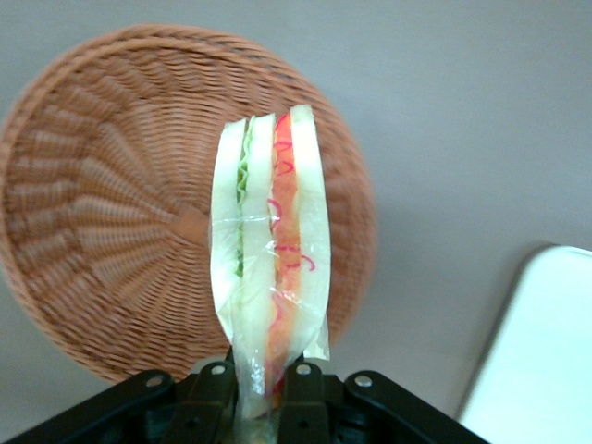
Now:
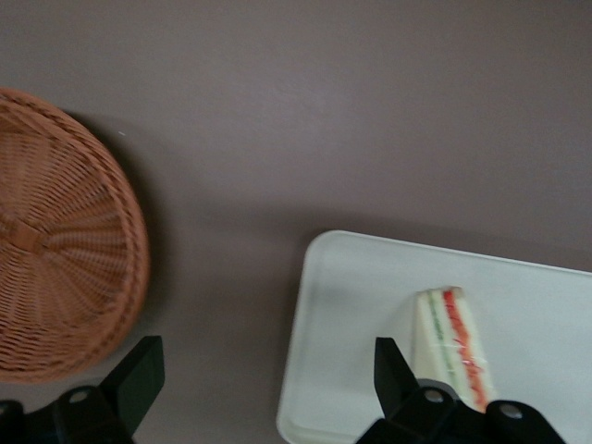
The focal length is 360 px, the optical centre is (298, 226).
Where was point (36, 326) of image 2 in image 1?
[184, 330]
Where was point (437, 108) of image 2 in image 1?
out of view
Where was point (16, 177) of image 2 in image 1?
[191, 150]
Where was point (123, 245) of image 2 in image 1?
hidden
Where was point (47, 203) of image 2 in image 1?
hidden
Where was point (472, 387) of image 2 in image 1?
out of view
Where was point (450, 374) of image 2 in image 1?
out of view
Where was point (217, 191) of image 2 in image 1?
[430, 189]
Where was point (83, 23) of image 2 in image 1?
out of view
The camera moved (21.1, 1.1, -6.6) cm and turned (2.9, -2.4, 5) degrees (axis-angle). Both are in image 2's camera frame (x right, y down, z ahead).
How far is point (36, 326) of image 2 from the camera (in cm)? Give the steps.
Match in image 1: (184, 330)
Lens distortion: small
Corrected for the turn = (184, 330) rotated by (-2.9, 2.4, -5) degrees = (209, 358)
Disparity in x = 209 - 36 = 173 px
Pixels from centre = 209 - 298 = -89 px
Depth = (focal length · move right - pixels from centre · move ahead) / disparity = (360 · 21.1 - (-89) · (-6.6)) / 173 = (7596 - 587.4) / 173 = 7008.6 / 173 = 40.5 cm
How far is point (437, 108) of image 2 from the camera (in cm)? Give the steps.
Match in image 1: out of view, so can't triangulate
Depth by eye ≈ 35.7 cm
